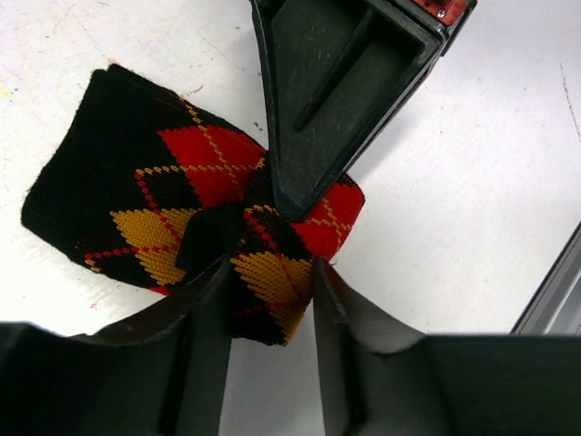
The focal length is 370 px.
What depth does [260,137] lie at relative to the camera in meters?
0.20

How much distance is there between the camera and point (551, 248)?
241mm

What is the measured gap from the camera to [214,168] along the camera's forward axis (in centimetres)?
16.7

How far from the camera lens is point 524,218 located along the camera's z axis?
24.1cm

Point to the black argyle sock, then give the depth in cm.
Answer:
[170, 203], 16.2 cm

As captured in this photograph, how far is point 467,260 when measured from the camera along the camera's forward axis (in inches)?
8.57

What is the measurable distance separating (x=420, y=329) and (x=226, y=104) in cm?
16.0

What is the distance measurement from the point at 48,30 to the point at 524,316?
305 mm

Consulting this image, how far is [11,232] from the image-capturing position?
5.91 inches

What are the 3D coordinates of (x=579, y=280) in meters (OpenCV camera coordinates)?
(0.190, 0.041, 0.237)

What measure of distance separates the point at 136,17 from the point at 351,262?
0.17 meters

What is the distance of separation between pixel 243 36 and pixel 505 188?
0.20 metres

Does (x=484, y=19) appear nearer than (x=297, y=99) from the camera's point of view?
No

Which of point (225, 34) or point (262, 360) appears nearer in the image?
point (262, 360)

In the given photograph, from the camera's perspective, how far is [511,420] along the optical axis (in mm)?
29

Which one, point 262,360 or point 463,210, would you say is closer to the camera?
point 262,360

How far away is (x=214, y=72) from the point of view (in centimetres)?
20.0

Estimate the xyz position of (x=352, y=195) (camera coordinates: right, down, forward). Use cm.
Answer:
(2.8, -1.0, 16.3)
